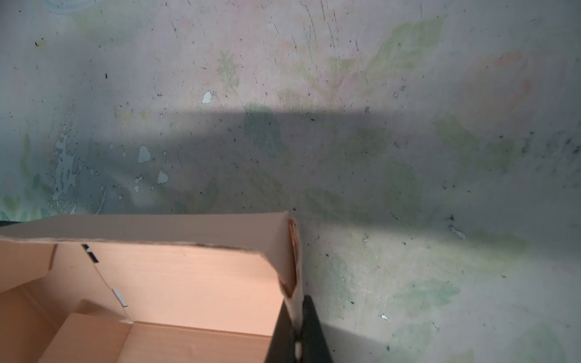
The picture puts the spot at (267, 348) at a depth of 14.3 cm.
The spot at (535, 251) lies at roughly 12.7 cm from the camera.
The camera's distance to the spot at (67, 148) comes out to 27.1 cm.
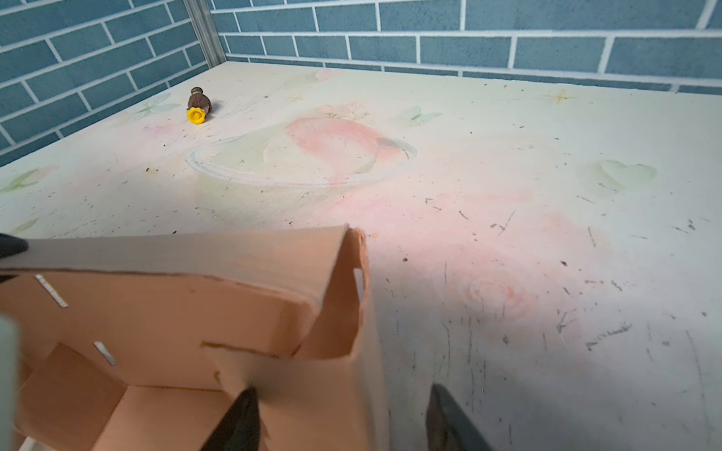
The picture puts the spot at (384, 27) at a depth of 48.1 cm.
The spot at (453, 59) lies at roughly 45.5 cm from the camera.
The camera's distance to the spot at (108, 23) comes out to 56.5 cm.
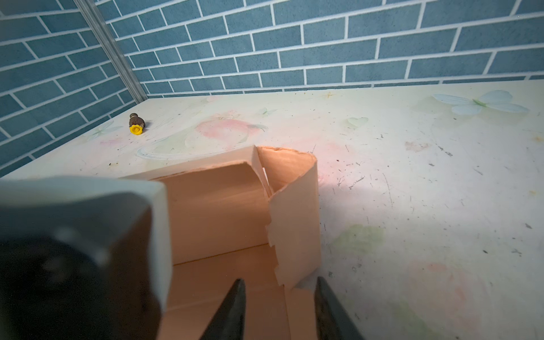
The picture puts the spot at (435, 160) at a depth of 23.5 cm.
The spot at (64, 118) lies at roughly 54.7 cm from the camera.
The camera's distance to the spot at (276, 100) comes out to 46.8 cm.
